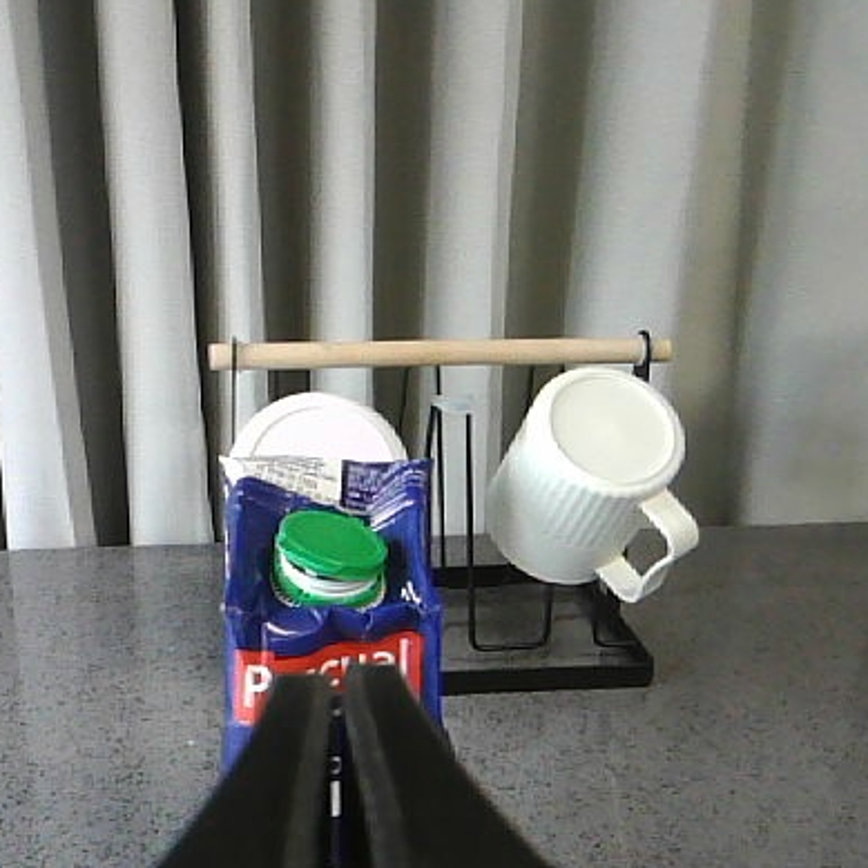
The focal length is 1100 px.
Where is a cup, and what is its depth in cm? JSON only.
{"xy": [585, 474], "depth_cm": 51.8}
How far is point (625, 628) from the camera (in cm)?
62.6
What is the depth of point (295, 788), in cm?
8.9
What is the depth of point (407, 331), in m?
0.760
